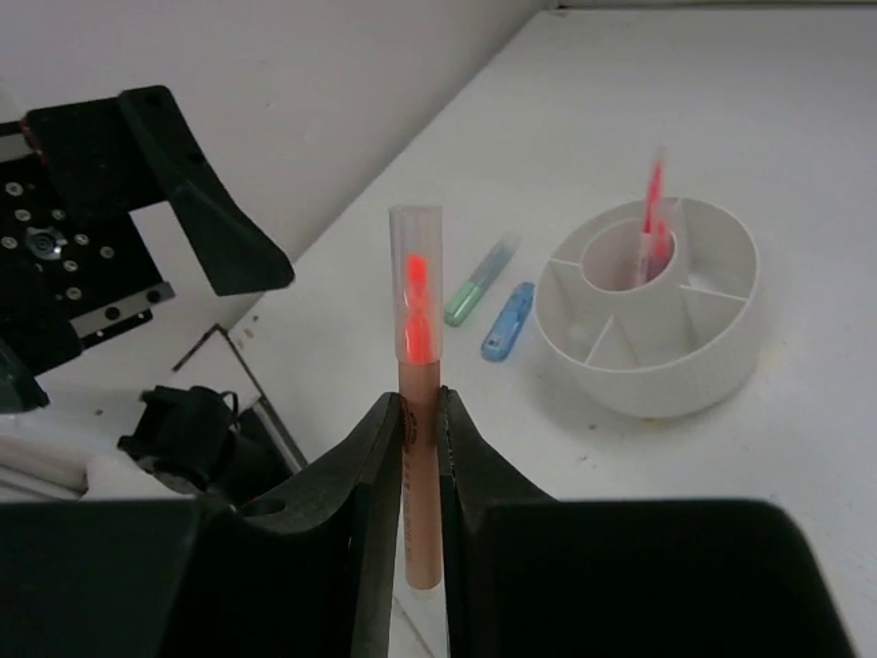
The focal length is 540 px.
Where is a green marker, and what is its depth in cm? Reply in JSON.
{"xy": [470, 294], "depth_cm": 55.4}
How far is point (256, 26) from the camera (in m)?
0.669
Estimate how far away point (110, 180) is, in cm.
24.1
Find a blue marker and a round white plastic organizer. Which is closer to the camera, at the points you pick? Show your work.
Blue marker: at (500, 339), depth ≈ 50.2 cm
Round white plastic organizer: at (662, 348), depth ≈ 37.7 cm
Comparison: 37.7 < 50.2
Closer: round white plastic organizer
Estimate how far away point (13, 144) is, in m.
0.222
